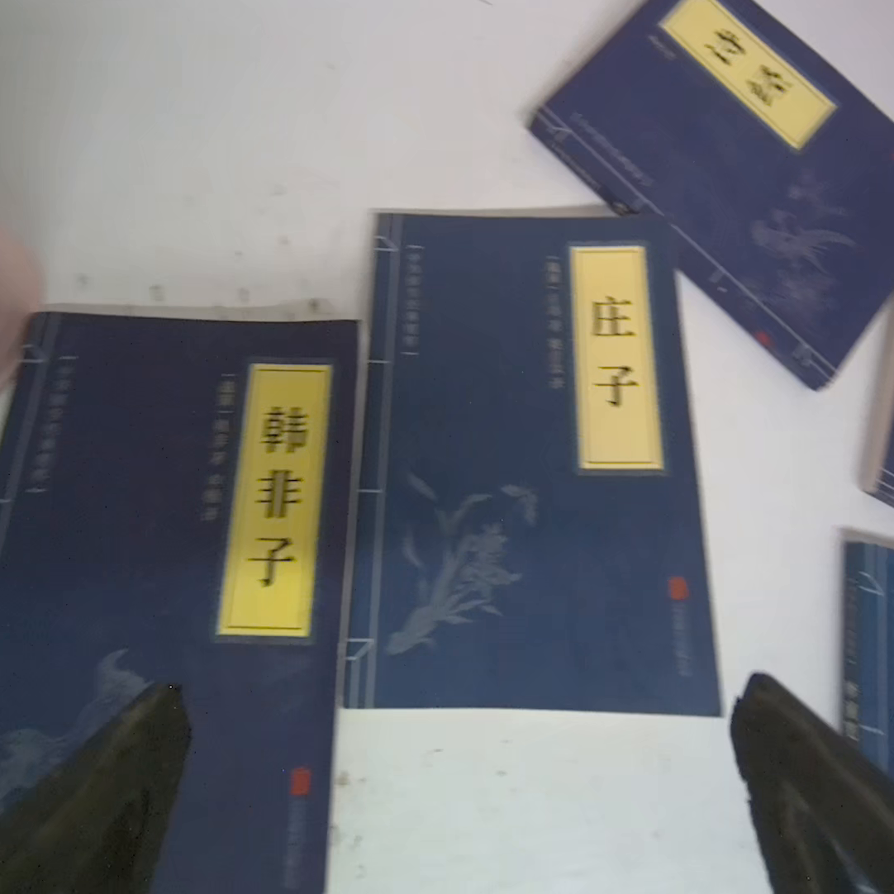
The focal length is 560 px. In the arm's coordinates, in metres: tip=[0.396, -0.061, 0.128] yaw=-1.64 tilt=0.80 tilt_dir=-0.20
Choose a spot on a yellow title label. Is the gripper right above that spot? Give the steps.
Yellow title label: pixel (712, 35)
Where the gripper would land: (423, 647)
Offset right in the image: about 0.152 m
Offset up in the image: about 0.290 m
Image right, in the arm's axes = (cos(yaw), sin(yaw)) = (cos(-1.64), sin(-1.64)) = (-0.069, -0.998)
Image up, in the arm's axes = (-sin(yaw), cos(yaw)) = (0.998, -0.069)
Move = offset right * image right + offset up * image up = 0.152 * (-0.069, -0.998) + 0.290 * (0.998, -0.069) = (0.279, -0.172) m
Target = tip + move = (0.396, -0.061) + (0.279, -0.172) = (0.675, -0.233) m
Length of the move = sqrt(0.279^2 + (-0.172)^2) = 0.328 m
Lined up (within 0.02 m)? 0.328 >= 0.02, so no
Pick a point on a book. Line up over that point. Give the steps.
Book: pixel (712, 127)
Where the gripper would land: (423, 647)
Offset right in the image: about 0.146 m
Offset up in the image: about 0.235 m
Image right, in the arm's axes = (cos(yaw), sin(yaw)) = (cos(-1.64), sin(-1.64)) = (-0.069, -0.998)
Image up, in the arm's axes = (-sin(yaw), cos(yaw)) = (0.998, -0.069)
Move = offset right * image right + offset up * image up = 0.146 * (-0.069, -0.998) + 0.235 * (0.998, -0.069) = (0.224, -0.162) m
Target = tip + move = (0.396, -0.061) + (0.224, -0.162) = (0.620, -0.223) m
Length of the move = sqrt(0.224^2 + (-0.162)^2) = 0.276 m
Lined up before moving (within 0.02 m)? 0.276 >= 0.02, so no
